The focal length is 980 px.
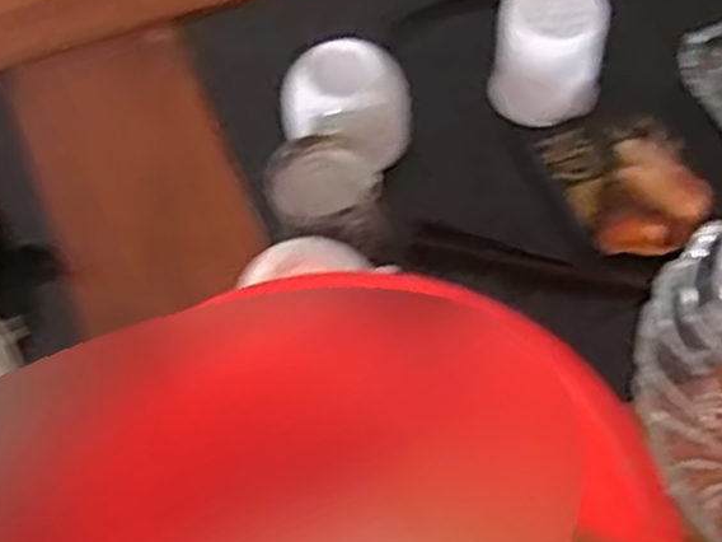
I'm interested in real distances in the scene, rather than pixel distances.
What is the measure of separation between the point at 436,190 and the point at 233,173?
0.452 feet

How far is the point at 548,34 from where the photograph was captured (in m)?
0.623

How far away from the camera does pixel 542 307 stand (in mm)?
618

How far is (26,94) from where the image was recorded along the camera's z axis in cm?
69.5

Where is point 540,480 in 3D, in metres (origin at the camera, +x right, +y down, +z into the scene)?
(0.087, 0.101, 0.465)

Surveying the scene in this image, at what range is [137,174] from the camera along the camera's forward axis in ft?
2.201

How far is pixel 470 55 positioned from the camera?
0.692m

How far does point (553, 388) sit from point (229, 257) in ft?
0.862

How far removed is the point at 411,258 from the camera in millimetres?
624

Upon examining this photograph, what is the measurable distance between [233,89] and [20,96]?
0.147 m

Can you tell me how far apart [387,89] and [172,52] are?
16.7 cm

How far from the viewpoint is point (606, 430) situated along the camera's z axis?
0.454 meters

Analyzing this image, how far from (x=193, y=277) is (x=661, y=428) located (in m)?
0.313

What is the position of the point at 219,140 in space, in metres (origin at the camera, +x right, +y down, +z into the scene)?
(-0.095, -0.088, 0.682)

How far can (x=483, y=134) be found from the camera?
67.1cm

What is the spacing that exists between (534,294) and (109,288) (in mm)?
272

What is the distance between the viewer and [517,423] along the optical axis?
0.468 meters

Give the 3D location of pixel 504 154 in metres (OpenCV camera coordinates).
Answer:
(0.097, -0.078, 0.660)
